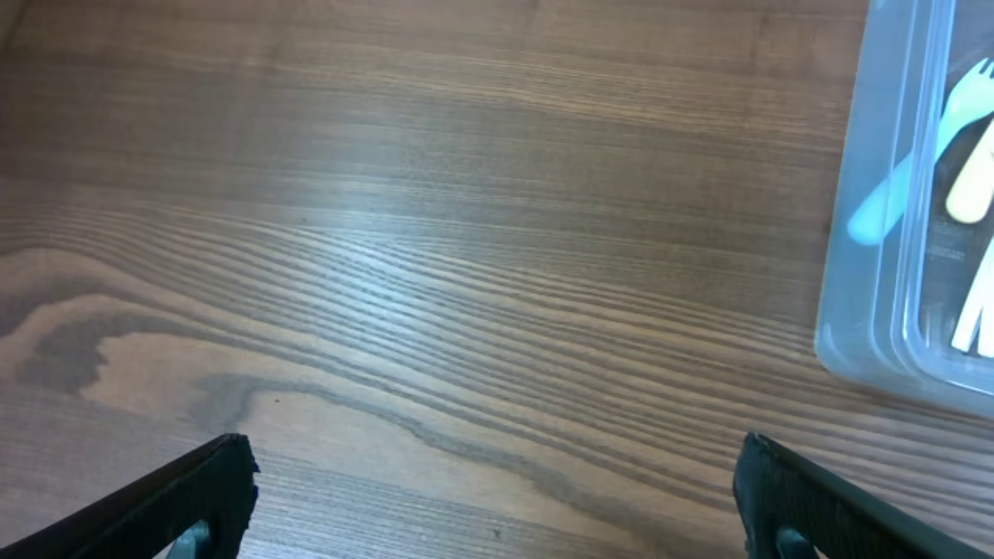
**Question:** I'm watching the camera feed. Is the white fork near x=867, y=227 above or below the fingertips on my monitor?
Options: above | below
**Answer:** above

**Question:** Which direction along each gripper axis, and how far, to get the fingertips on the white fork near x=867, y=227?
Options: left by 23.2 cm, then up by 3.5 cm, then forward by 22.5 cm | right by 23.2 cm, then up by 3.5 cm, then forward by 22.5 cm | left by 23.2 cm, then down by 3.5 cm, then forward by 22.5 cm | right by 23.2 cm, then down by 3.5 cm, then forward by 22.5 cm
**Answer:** right by 23.2 cm, then down by 3.5 cm, then forward by 22.5 cm

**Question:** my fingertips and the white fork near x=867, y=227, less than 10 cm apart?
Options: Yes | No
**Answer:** No

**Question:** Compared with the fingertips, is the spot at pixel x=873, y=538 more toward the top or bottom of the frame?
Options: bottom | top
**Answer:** bottom

